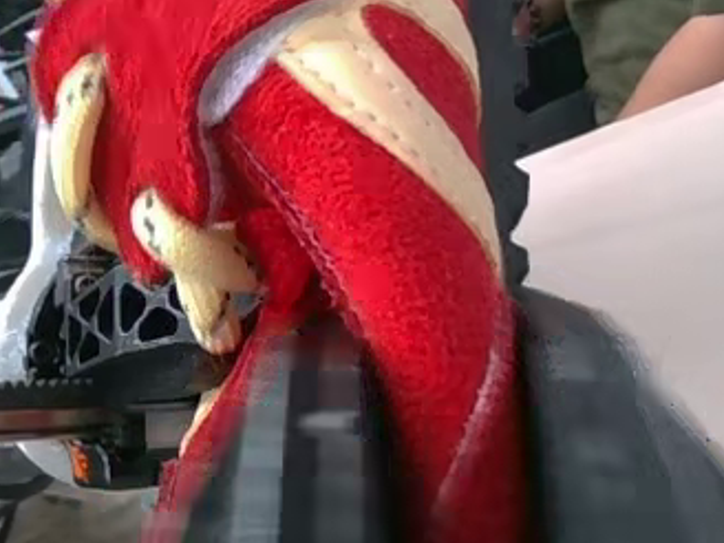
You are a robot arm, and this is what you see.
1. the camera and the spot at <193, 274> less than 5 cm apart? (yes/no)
No
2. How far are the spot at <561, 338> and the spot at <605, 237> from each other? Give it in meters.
Approx. 0.434 m
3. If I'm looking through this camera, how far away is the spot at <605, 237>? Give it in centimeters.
Approx. 49.0 cm
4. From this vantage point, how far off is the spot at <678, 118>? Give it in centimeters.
Approx. 56.9 cm
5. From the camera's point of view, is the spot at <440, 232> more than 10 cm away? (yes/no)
No
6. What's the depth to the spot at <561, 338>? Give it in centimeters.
Approx. 7.4 cm
